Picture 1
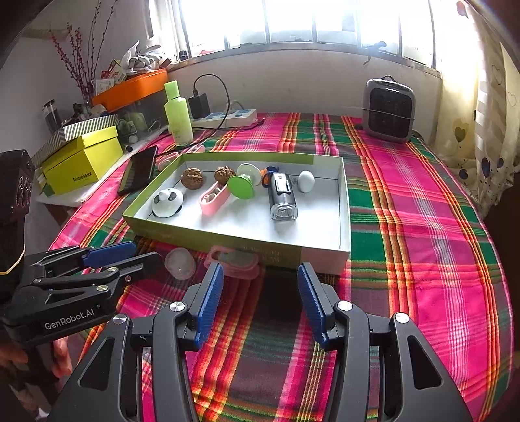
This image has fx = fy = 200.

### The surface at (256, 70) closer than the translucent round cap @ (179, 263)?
No

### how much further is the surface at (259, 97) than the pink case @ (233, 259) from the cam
Looks like 399 mm.

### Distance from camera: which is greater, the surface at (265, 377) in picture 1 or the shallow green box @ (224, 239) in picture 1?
The shallow green box @ (224, 239) in picture 1 is farther.

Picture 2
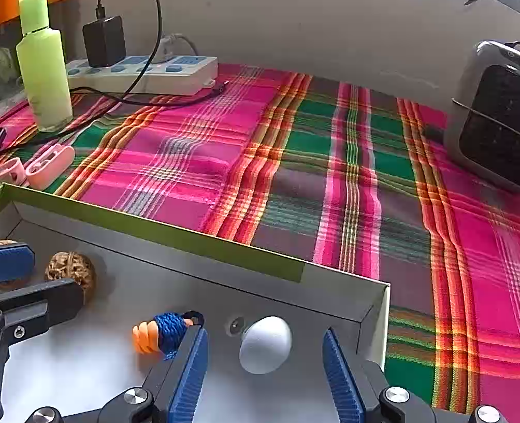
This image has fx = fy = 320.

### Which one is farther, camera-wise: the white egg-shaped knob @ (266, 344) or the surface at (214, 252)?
The surface at (214, 252), it's more distant.

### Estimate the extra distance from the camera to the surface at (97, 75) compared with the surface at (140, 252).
Depth difference is 177 mm.

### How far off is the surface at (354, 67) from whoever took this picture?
It's about 438 mm away.

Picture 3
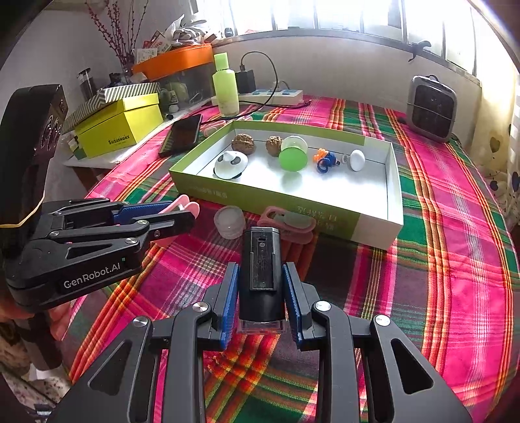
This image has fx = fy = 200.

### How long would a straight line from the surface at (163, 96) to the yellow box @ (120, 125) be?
About 247 mm, straight-line.

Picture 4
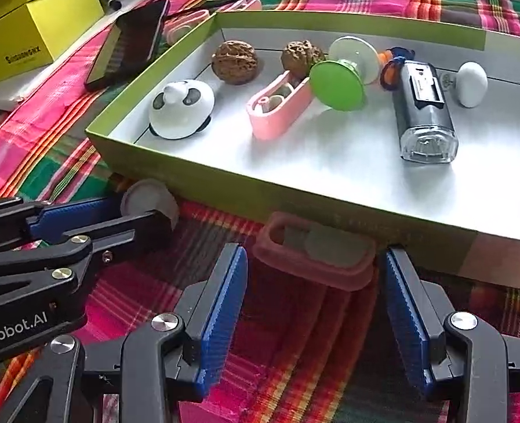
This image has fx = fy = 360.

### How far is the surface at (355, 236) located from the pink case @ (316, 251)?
It comes to 16 mm.

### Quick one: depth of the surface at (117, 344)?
I'd say 82 mm.

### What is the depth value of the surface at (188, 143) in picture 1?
416 mm.

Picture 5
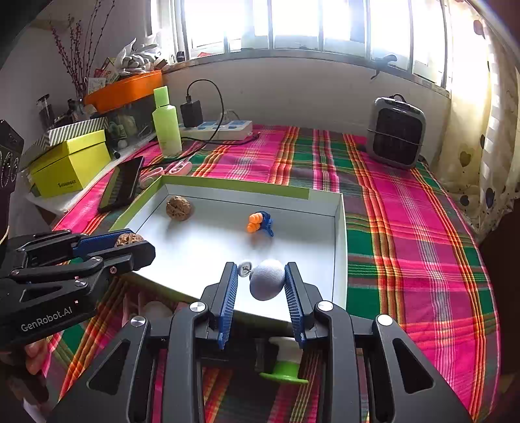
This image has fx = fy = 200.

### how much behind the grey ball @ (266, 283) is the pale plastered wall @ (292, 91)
The pale plastered wall @ (292, 91) is 374 mm farther back.

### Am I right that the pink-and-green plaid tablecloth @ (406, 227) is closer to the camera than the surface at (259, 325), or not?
No

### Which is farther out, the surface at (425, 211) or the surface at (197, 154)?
I'd go with the surface at (197, 154).

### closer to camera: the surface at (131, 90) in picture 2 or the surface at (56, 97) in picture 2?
The closer one is the surface at (56, 97) in picture 2.

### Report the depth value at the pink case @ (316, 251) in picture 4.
Estimated at 130 mm.

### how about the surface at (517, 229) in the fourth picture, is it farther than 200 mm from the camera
No

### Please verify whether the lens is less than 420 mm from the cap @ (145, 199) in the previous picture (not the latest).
Yes

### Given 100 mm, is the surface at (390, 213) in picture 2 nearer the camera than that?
No

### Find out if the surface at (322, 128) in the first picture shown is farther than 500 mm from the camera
No

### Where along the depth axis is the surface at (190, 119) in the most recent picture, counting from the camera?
The surface at (190, 119) in the most recent picture sits about 435 mm away.

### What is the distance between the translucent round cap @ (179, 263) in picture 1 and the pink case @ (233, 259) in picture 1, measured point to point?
Close to 52 mm.

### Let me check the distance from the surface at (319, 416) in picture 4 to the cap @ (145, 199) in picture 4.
It comes to 124 mm.

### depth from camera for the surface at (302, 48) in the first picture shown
I'd say 416 mm.

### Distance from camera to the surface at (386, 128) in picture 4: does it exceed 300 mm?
No

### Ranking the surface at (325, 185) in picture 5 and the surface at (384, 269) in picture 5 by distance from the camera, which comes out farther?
The surface at (325, 185) in picture 5, it's more distant.

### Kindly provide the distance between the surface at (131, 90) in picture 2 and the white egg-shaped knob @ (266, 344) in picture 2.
Roughly 330 mm in a straight line.

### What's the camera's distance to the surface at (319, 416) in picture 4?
The surface at (319, 416) in picture 4 sits about 113 mm away.

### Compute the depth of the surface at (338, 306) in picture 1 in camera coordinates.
It's 76 mm away.

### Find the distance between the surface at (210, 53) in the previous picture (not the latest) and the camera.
Depth: 259 mm.

